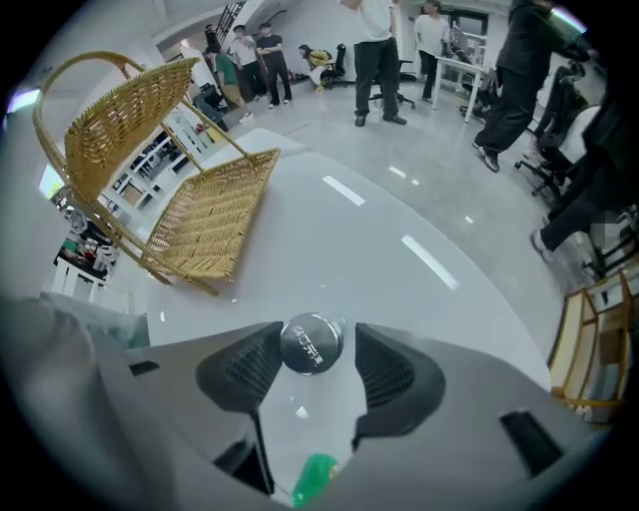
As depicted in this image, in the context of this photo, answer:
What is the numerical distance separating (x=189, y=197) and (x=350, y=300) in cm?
38.8

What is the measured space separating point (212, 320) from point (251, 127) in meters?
2.874

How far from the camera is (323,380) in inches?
4.77

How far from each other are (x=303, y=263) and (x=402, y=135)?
1.511 m

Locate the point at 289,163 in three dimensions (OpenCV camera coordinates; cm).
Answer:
(-6.4, -18.6, 28.1)

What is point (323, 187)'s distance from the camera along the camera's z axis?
22.8 centimetres

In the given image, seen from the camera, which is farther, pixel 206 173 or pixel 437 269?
pixel 206 173

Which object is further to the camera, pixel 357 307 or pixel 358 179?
pixel 358 179

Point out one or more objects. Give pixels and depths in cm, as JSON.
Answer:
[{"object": "basket", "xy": [201, 215], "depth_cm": 23.3}, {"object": "small round silver cap", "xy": [312, 344], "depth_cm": 7.3}]

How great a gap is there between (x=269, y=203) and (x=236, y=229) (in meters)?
0.074

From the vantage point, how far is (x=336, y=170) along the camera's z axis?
24.1 centimetres

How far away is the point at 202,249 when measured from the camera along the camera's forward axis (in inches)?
7.63

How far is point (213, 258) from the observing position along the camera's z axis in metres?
0.176

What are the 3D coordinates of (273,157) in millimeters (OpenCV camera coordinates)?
(-73, -148, 205)

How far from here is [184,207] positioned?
25.2cm

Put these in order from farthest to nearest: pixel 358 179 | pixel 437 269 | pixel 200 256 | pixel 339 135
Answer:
pixel 339 135, pixel 358 179, pixel 200 256, pixel 437 269

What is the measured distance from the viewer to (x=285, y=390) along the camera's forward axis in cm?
12.1

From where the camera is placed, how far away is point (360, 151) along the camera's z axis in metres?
0.969
